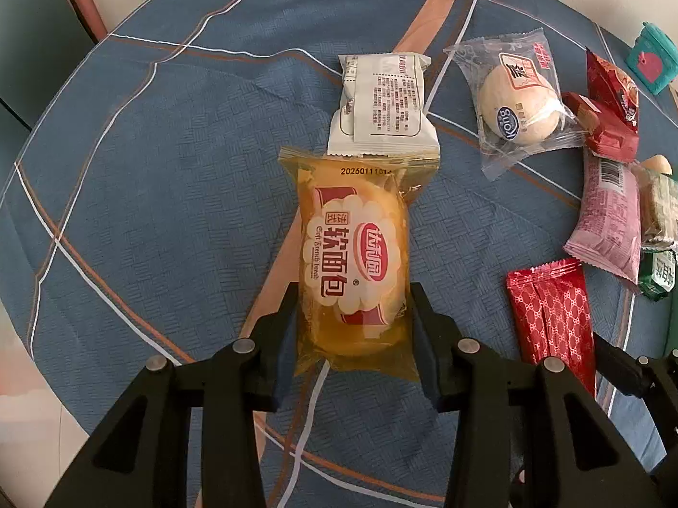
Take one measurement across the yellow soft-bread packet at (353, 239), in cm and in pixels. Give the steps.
Physical span ≈ 8.5 cm
Edge pixels: (346, 370), (359, 157)
Span in the image = sqrt((359 - 346)^2 + (370 - 157)^2) = 213 px
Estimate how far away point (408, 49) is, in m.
0.203
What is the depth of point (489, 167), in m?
0.167
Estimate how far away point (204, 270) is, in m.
0.142
